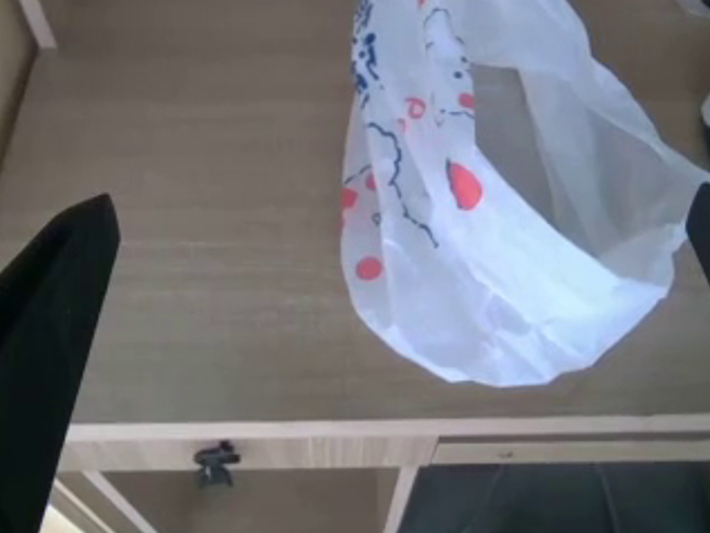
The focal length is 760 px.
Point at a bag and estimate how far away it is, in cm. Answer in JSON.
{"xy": [458, 265], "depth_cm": 44.0}
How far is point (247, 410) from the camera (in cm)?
46.0
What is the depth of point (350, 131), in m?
0.546
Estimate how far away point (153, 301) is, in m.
0.503
